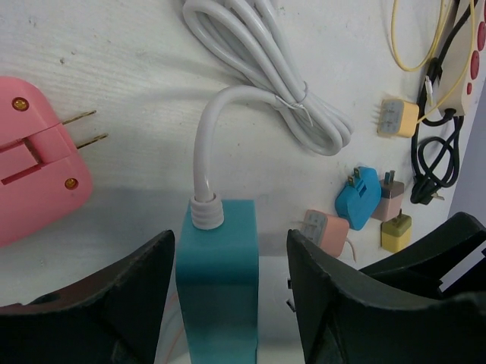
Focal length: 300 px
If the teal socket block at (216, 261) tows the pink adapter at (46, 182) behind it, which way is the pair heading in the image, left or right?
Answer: right
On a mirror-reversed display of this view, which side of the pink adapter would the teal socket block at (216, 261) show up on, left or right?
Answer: left
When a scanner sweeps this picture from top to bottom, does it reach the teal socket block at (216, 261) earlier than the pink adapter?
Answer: no
